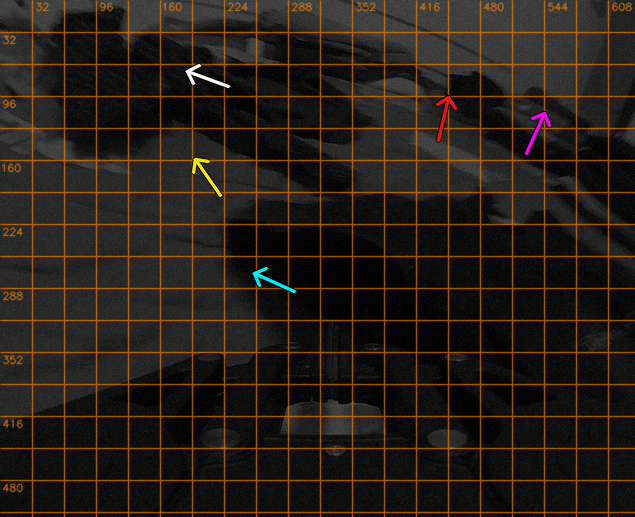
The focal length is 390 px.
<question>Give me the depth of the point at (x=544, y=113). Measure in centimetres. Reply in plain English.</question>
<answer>100.4 cm or so.</answer>
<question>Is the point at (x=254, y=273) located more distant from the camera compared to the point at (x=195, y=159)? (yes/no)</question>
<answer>No.</answer>
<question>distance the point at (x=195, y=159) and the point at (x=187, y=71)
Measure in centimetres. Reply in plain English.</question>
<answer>Estimated: 16.1 cm.</answer>
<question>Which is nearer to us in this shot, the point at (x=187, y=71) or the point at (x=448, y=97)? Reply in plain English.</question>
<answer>Closer: the point at (x=187, y=71)</answer>
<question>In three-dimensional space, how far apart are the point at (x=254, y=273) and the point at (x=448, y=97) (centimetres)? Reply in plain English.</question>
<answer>Roughly 161.9 cm in a straight line.</answer>
